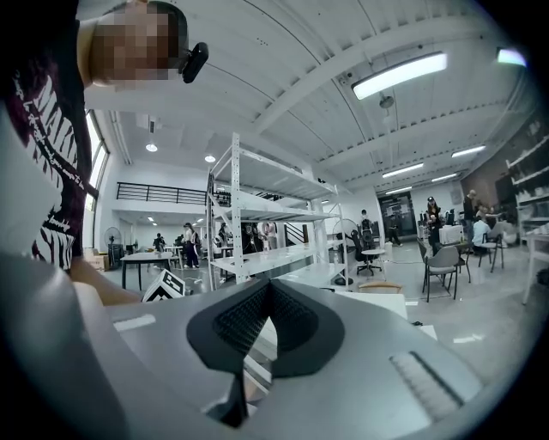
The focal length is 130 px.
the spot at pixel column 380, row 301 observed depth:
218 mm
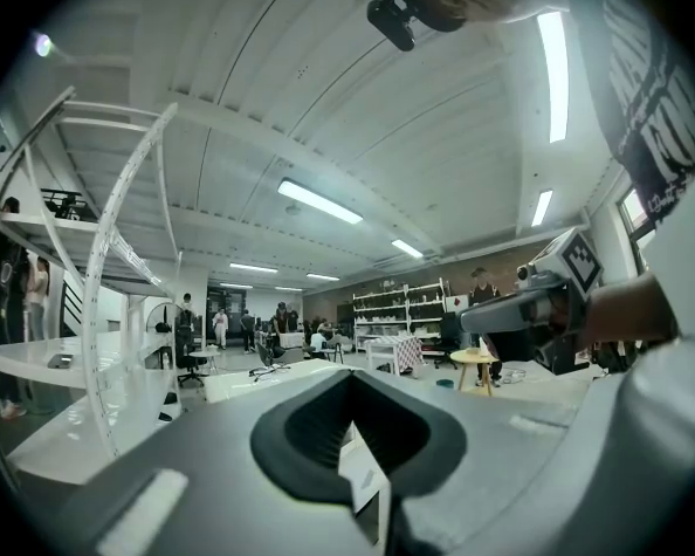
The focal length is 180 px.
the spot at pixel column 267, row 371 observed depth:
466 mm
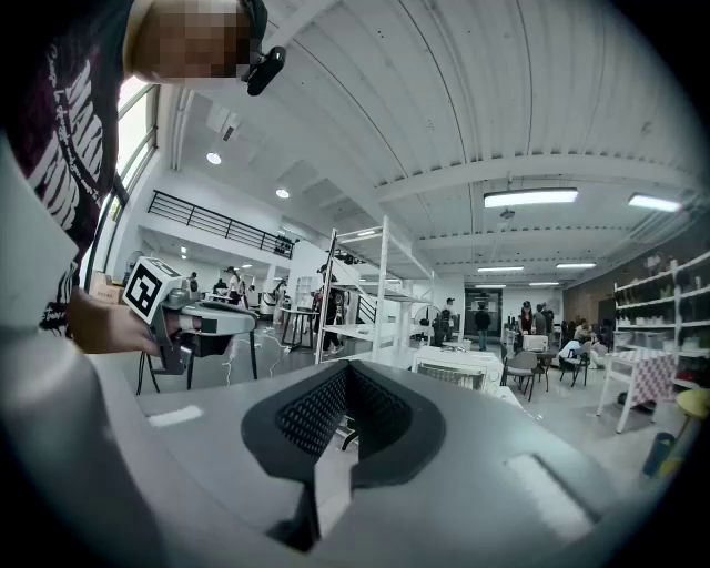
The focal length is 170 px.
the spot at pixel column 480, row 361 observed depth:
619 mm
